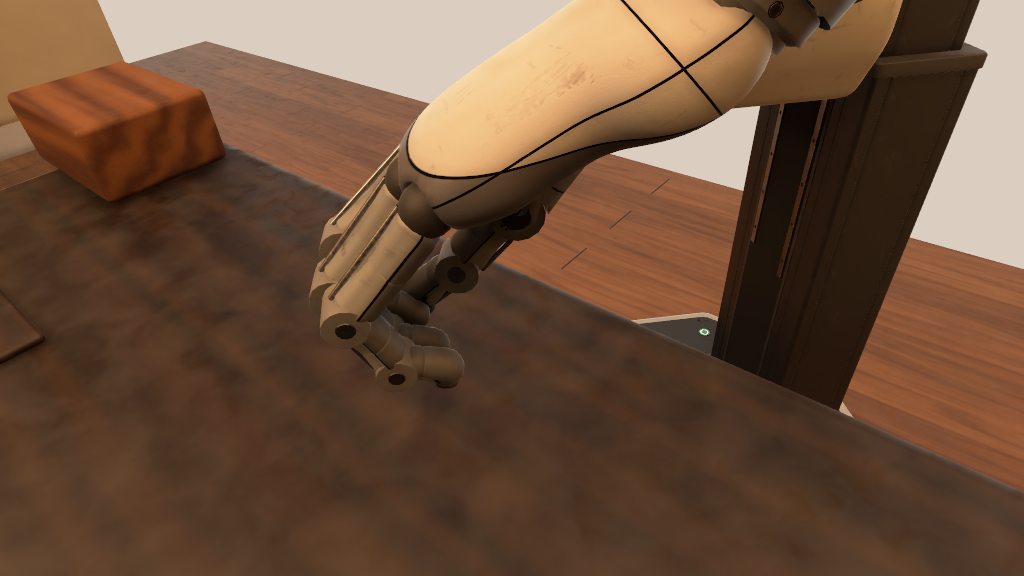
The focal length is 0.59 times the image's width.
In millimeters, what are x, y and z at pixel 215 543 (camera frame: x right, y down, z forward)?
(-175, 151, 361)

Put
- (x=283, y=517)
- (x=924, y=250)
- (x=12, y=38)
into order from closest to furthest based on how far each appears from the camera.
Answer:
1. (x=283, y=517)
2. (x=924, y=250)
3. (x=12, y=38)

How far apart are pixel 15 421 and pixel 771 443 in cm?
53.2

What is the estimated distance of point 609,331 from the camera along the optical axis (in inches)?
19.12

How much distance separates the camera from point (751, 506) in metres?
0.36

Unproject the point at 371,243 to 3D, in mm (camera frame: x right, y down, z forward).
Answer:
(-44, -14, 190)

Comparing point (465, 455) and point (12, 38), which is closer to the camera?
point (465, 455)

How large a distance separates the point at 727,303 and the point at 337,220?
3.137 feet

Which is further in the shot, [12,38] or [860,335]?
[12,38]

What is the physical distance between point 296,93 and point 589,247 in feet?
6.96

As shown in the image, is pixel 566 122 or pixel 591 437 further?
pixel 591 437

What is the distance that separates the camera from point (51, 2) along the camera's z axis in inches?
108.86

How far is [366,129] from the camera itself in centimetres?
284.3

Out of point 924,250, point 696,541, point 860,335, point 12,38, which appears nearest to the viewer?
point 696,541

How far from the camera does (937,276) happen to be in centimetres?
176.6

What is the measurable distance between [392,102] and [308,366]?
2.84 metres

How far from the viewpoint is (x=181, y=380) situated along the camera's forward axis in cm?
47.0

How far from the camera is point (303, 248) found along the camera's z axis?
60.6 centimetres

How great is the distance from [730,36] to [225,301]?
0.51 metres

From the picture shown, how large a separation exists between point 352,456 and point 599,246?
5.397ft

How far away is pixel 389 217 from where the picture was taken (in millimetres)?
186

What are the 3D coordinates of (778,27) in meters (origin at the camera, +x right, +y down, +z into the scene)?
(0.067, -0.065, 0.153)

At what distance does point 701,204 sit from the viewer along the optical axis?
2.15m
